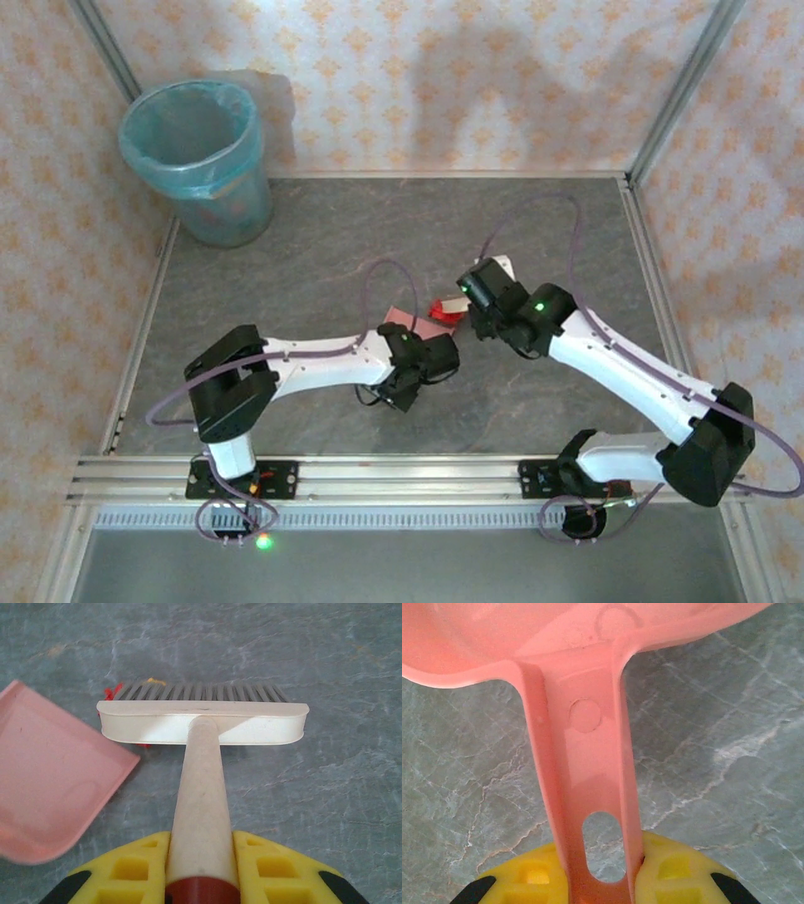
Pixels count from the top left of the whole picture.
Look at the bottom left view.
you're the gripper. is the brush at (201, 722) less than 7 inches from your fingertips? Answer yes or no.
Yes.
